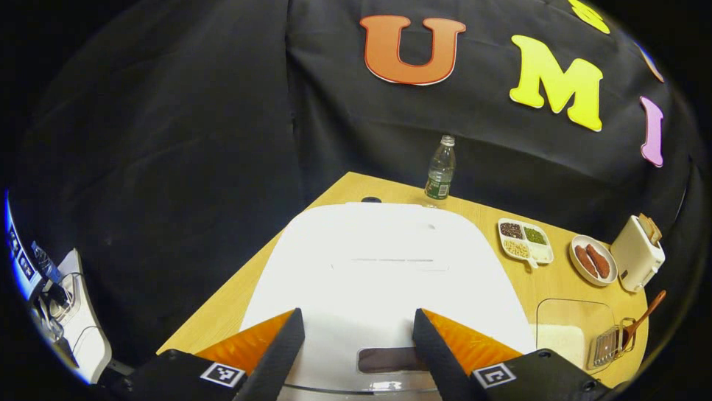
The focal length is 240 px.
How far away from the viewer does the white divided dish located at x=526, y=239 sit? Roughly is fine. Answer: 0.42 m
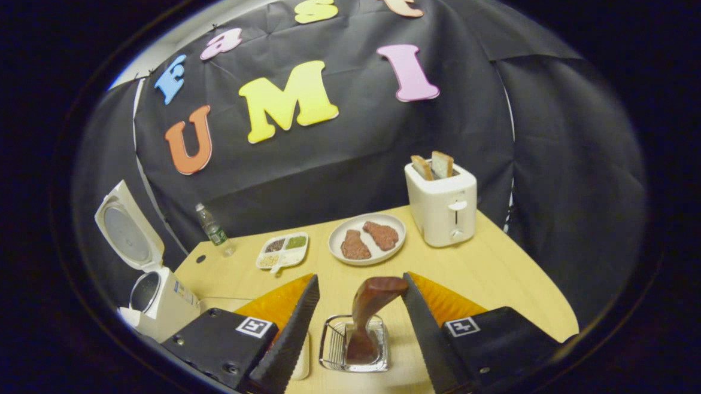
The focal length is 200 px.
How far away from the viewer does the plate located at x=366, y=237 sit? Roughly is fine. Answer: 0.50 m
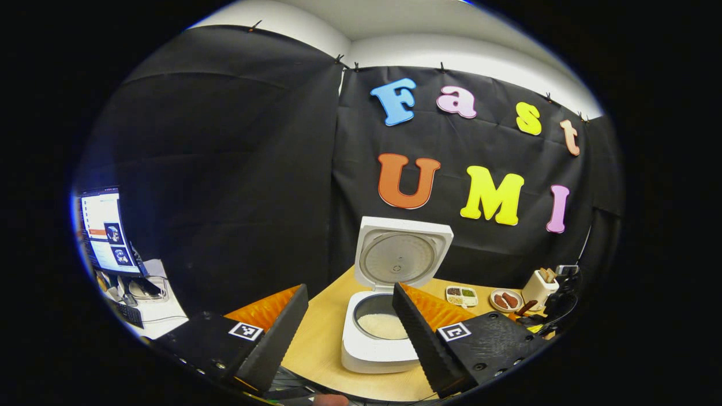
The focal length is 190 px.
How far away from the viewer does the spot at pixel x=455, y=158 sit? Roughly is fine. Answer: 0.78 m
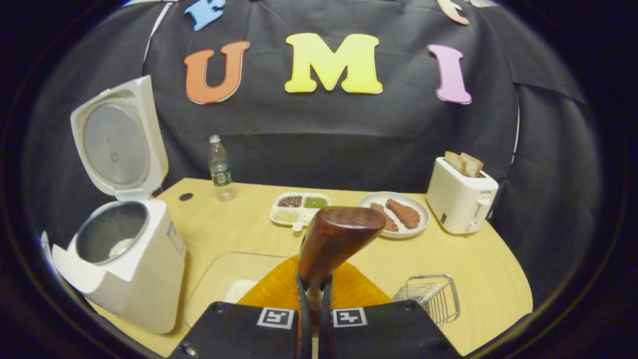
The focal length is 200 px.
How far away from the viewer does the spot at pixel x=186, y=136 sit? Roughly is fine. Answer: 0.68 m
